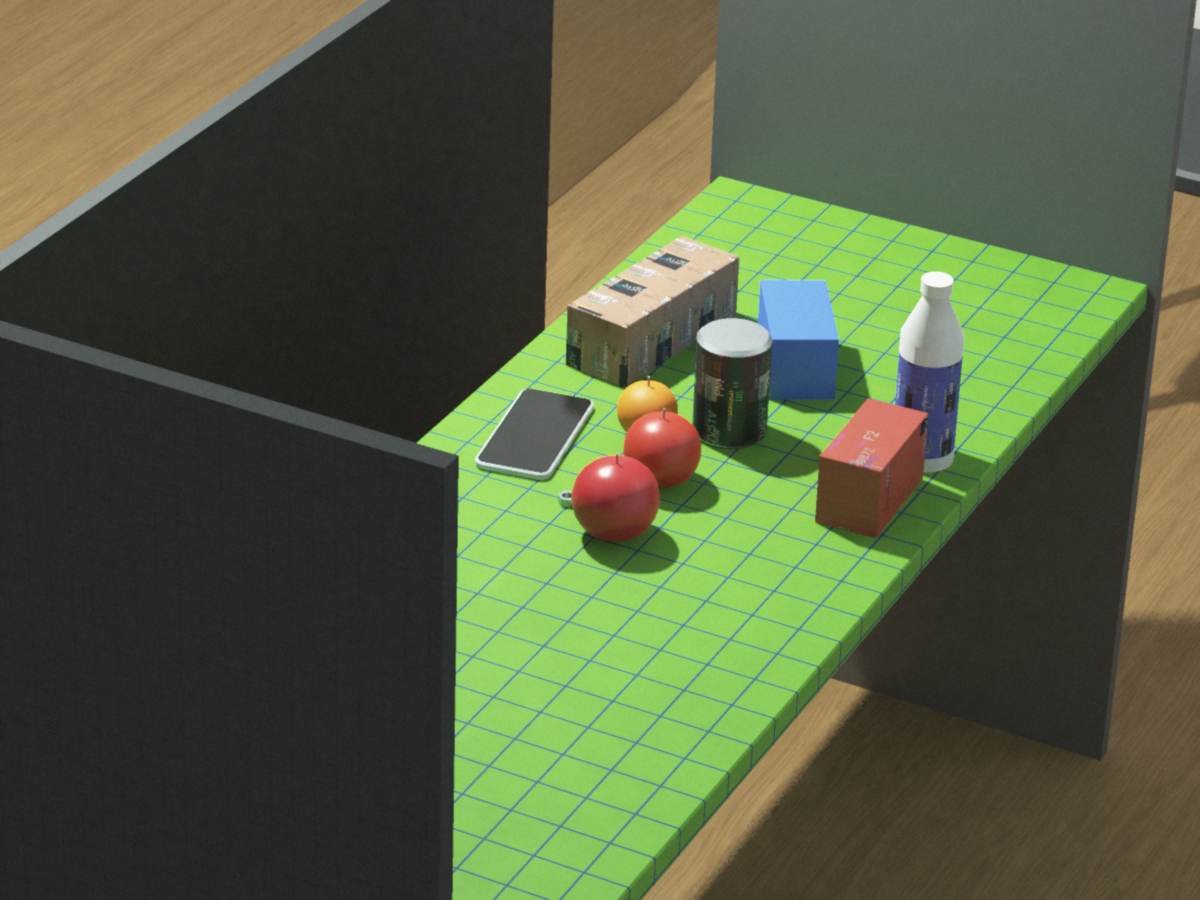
From where the camera sits, does the box located at (800, 339) lie nearer than the spot at pixel (456, 524)?
Answer: no
Tell me the distance between the spot at pixel (741, 422) and the box located at (800, 339).
Answer: roughly 0.4 ft
How far back from the lens is the spot at pixel (759, 308)?
Answer: roughly 12.9 ft
